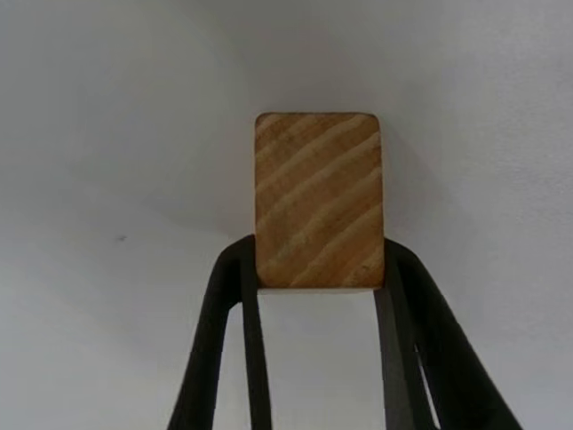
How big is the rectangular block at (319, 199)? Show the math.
Actual span ≈ 3.2 cm
Edge pixels: (319, 114), (319, 287)
Span in the image = 287 - 114 = 173 px
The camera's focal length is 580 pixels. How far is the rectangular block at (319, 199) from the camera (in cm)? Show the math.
Distance = focal length · actual span / span in the image = 580 · 3.2 / 173 = 10.7 cm
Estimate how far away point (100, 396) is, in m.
0.173
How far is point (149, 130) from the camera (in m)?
0.117
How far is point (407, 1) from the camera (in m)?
0.102
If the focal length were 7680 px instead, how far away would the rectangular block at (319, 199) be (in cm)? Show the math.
Distance = focal length · actual span / span in the image = 7680 · 3.2 / 173 = 142.1 cm
